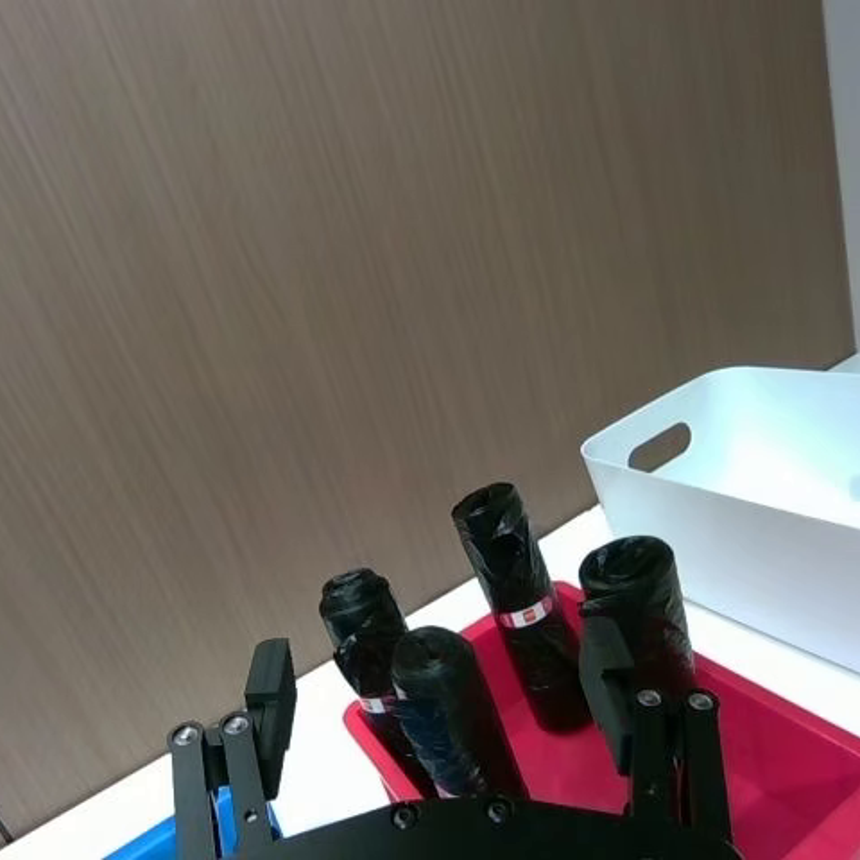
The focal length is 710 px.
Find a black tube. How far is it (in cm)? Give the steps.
Pixel: (447, 708)
Edges: (409, 736), (493, 704)
Size in the image = sqrt((493 - 409)^2 + (736 - 704)^2) = 90 px
True size: about 3.9 cm
Distance = focal length * true size / size in the image = 710 * 3.9 / 90 = 30.8 cm
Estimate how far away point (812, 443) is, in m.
0.59
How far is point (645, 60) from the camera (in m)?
0.65
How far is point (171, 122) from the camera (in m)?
0.49
